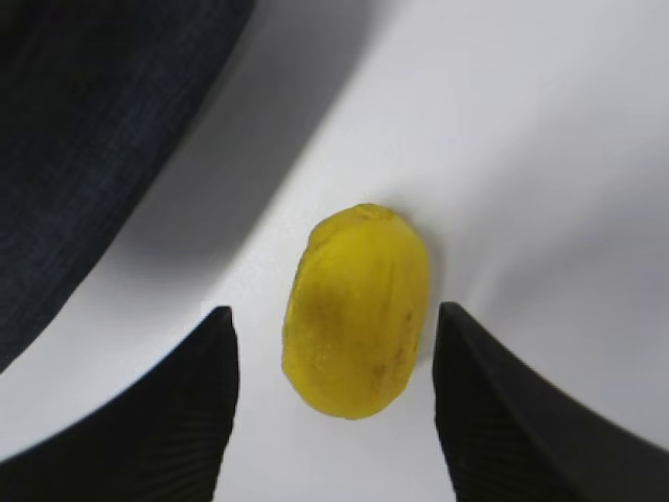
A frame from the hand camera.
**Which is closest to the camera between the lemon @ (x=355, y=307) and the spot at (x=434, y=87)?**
lemon @ (x=355, y=307)

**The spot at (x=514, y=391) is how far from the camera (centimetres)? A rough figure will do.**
8

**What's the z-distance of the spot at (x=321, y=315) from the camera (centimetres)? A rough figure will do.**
15

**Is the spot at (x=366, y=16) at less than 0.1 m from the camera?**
no

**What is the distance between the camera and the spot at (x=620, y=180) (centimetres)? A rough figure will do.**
18

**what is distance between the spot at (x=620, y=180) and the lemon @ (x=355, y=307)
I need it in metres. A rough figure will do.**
0.10

